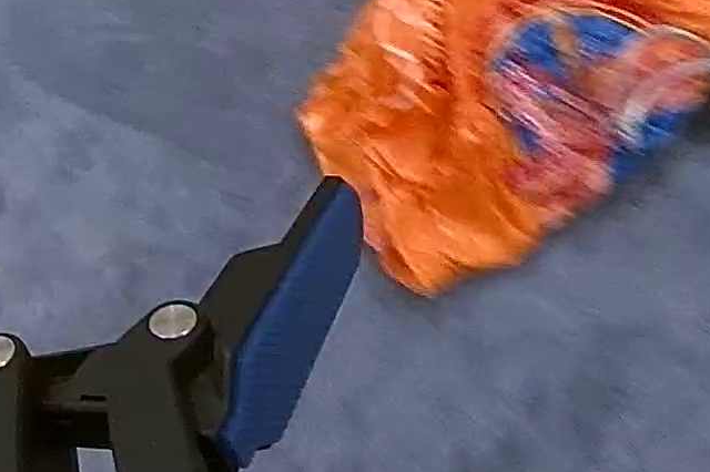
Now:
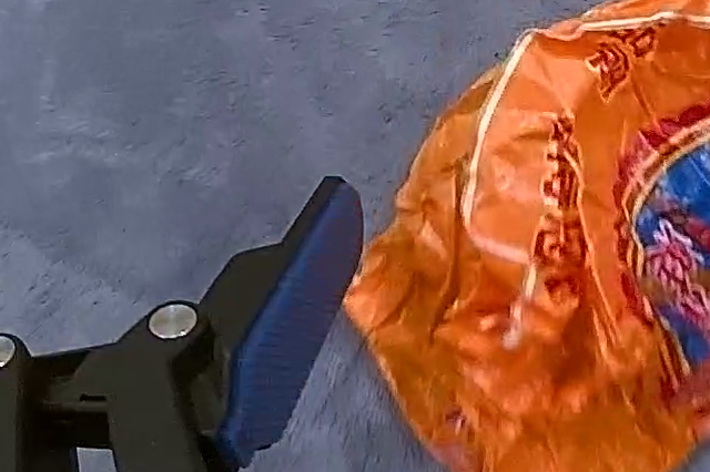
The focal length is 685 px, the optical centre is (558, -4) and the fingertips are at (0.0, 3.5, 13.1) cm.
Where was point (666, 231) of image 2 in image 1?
[513, 68]
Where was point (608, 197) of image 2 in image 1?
[473, 37]
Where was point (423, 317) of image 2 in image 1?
[350, 115]
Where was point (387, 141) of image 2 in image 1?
[337, 21]
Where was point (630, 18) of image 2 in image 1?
out of view
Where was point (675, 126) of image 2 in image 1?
[522, 2]
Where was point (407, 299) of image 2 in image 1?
[342, 114]
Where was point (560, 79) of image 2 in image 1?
out of view
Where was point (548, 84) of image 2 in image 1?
out of view
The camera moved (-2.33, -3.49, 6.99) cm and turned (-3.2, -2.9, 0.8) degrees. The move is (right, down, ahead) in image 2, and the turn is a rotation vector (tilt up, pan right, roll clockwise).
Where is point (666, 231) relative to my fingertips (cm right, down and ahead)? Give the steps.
Same point in image 1: (513, 68)
Lens distortion: small
With the camera's turn undone = (513, 68) rotated by (3.2, 2.9, -0.8) degrees = (549, 30)
Disparity in y = 30 - 231 = -201 px
Pixels from centre = 30 - (-4) = 34 px
Depth = (focal length · move down - pixels from centre · move ahead) / disparity = (685 · (-3.49) - 34 · 6.99) / (-201) = (-2390.65 - 237.66) / (-201) = -2628.31 / (-201) = 13.1 cm
Right of the camera ≈ 2.2 cm
Down from the camera ≈ 4.7 cm
From the fingertips = (right, down, depth) - fingertips = (2.2, 4.7, 13.1) - (0.0, 3.5, 13.1) = (2.2, 1.2, 0.0) cm
Would closing now pinch that exact spot? maybe
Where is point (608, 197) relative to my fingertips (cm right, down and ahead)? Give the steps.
Same point in image 1: (473, 37)
Lens distortion: small
With the camera's turn undone = (473, 37) rotated by (3.2, 2.9, -0.8) degrees = (508, 0)
Disparity in y = 0 - 197 = -197 px
Pixels from centre = 0 - (-4) = 4 px
Depth = (focal length · move down - pixels from centre · move ahead) / disparity = (685 · (-3.49) - 4 · 6.99) / (-197) = (-2390.65 - 27.96) / (-197) = -2418.61 / (-197) = 12.3 cm
Right of the camera = (x - centre x) · depth / focal length = (608 - 558) · 12.3 / 685 = 0.9 cm
Down from the camera = (y - centre y) · depth / focal length = (197 - (-4)) · 12.3 / 685 = 3.6 cm
From the fingertips = (right, down, depth) - fingertips = (0.9, 3.6, 12.3) - (0.0, 3.5, 13.1) = (0.9, 0.1, -0.8) cm
Would closing now pinch that exact spot? yes
